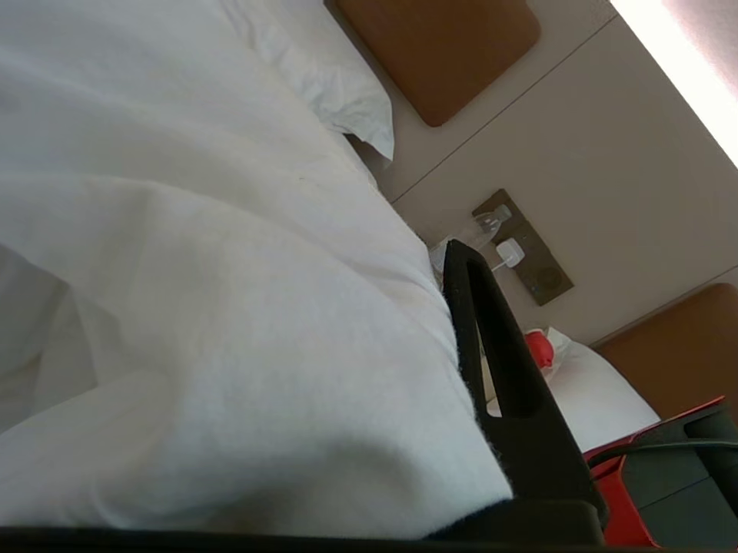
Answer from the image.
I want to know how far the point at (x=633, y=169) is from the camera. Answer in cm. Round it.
96

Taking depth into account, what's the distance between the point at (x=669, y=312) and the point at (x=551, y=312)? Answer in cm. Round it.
23

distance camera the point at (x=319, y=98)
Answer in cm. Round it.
96

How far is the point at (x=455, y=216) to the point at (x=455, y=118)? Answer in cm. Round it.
22

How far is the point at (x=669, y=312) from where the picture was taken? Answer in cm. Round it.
97

